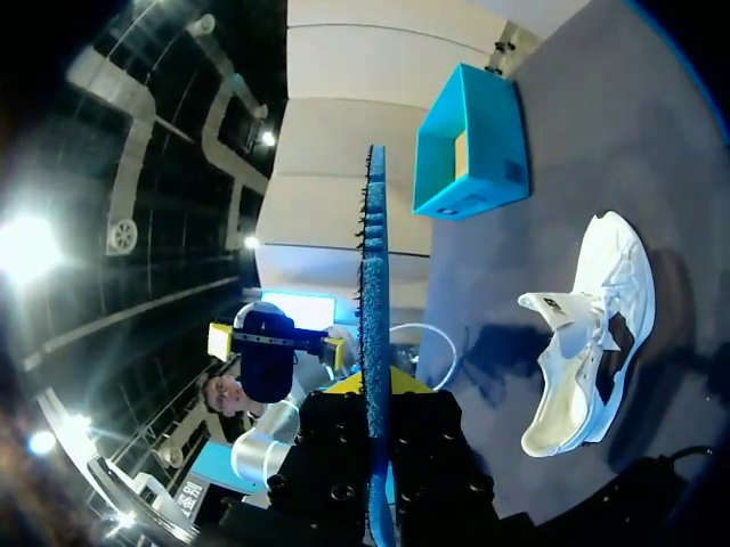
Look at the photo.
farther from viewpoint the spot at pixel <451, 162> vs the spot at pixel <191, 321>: The spot at pixel <191, 321>.
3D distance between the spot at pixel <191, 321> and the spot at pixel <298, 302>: 3.38 m.
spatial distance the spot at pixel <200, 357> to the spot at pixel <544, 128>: 5.57 m.
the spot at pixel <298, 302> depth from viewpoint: 1.91 m.
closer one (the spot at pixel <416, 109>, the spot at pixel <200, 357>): The spot at pixel <416, 109>.
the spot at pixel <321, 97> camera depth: 1.77 m.
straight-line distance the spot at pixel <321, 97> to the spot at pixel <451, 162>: 1.93 m.
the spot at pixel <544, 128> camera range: 0.30 m.
